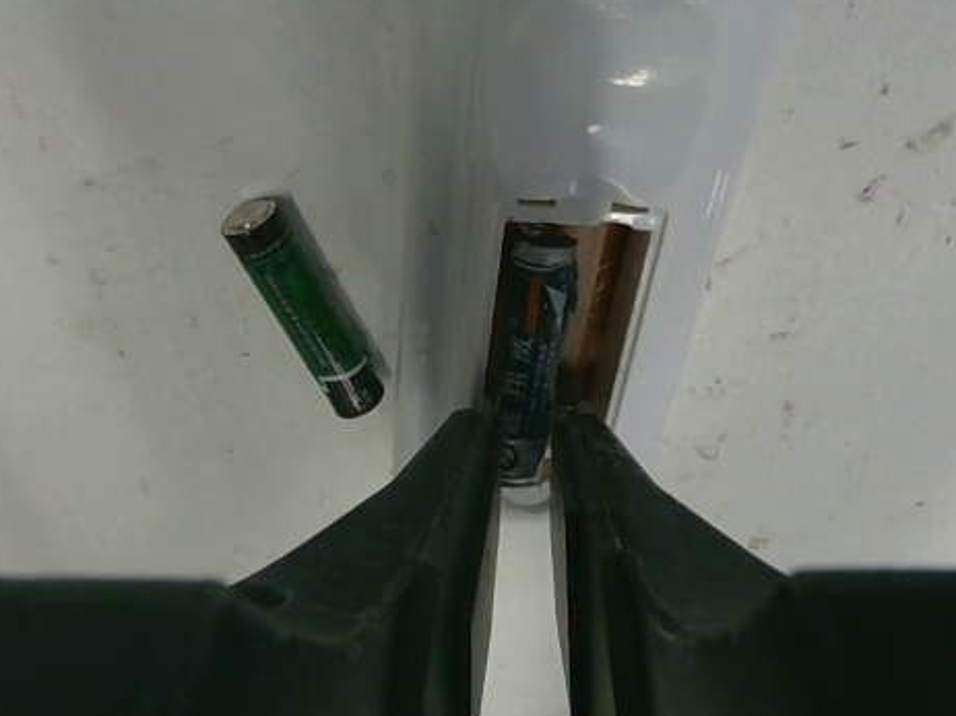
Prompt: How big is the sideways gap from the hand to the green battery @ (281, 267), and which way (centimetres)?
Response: 3.9 cm to the left.

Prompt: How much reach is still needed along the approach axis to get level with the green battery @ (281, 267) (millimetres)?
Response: 17 mm.

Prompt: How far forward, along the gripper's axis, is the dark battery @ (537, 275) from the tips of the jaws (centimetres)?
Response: 0.7 cm.

